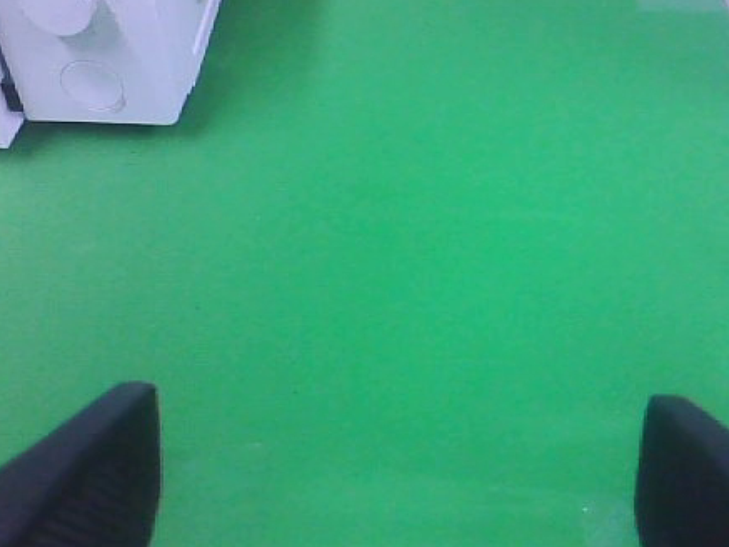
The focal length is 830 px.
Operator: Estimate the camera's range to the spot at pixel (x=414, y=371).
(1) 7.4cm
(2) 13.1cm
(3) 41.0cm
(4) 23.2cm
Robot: 3
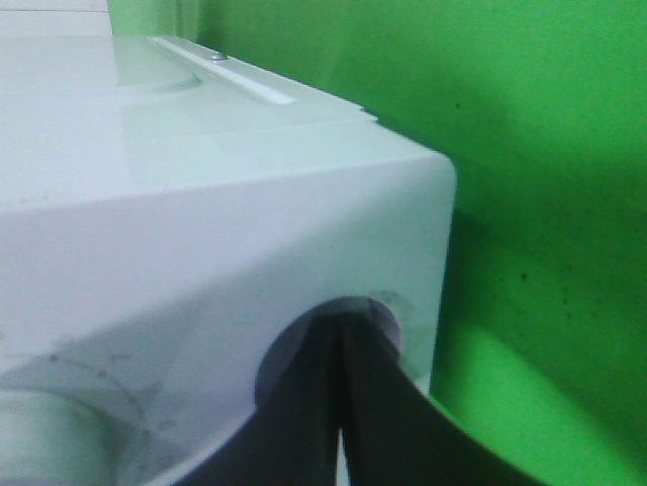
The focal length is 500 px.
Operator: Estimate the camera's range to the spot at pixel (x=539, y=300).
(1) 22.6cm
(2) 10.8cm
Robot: 2
